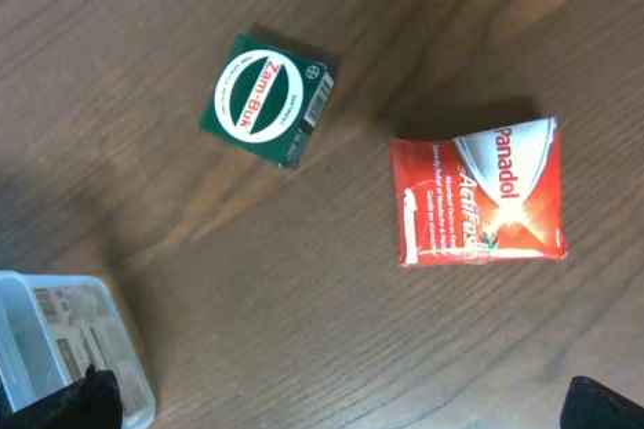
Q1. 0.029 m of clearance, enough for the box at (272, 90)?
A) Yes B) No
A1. B

